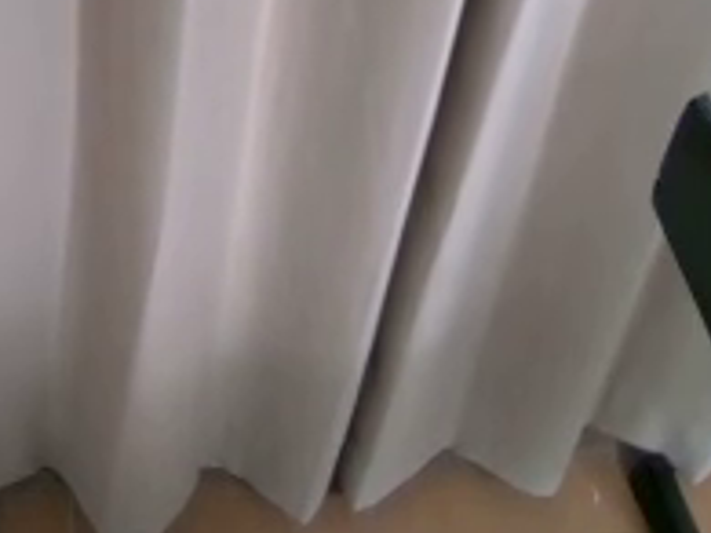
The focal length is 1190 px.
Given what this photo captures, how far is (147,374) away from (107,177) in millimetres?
202

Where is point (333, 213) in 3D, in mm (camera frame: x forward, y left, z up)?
(983, 21, 45)

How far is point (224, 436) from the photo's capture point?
1.242 metres

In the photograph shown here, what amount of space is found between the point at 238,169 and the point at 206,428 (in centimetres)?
33.5

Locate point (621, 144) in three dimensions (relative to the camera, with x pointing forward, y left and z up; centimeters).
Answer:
(99.3, -20.4, 9.9)

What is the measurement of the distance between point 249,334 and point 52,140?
0.981 feet

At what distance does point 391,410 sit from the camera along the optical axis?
114.6 cm

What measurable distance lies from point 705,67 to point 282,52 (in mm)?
303

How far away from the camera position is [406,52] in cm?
84.7

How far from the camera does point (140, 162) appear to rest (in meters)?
0.864

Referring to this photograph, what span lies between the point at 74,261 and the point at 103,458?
0.731ft

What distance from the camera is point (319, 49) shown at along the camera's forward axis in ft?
2.910

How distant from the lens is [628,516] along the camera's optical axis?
138.2 centimetres

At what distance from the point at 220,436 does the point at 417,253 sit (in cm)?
35.6

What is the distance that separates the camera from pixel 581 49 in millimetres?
960

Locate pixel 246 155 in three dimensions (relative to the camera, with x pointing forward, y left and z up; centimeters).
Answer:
(98.2, 9.1, 9.3)

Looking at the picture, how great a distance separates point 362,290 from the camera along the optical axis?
1.023 metres

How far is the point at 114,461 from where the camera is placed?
1125 millimetres
